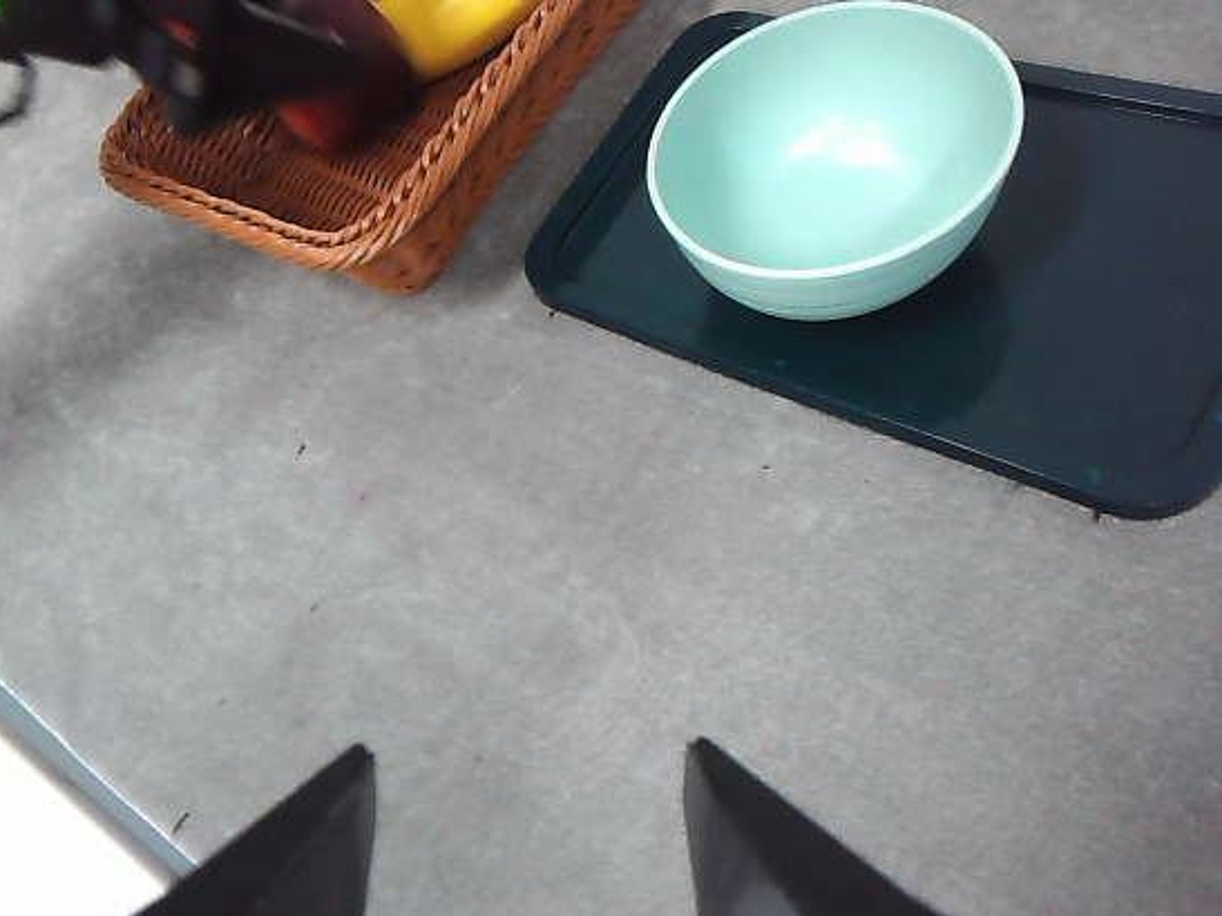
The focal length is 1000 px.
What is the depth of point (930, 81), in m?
0.356
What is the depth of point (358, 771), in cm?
11.3
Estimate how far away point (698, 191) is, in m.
0.374
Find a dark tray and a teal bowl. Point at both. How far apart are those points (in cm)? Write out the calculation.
Dark tray: at (1055, 363), depth ≈ 33.5 cm
Teal bowl: at (832, 157), depth ≈ 39.0 cm
Difference in the image plane ≈ 10.5 cm
Depth difference = 39.0 − 33.5 = 5.5 cm
Distance = √(difference in the image plane² + depth difference²) = √(10.5² + 5.5²) = 11.9 cm
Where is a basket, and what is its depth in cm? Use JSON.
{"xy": [385, 211], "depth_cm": 39.0}
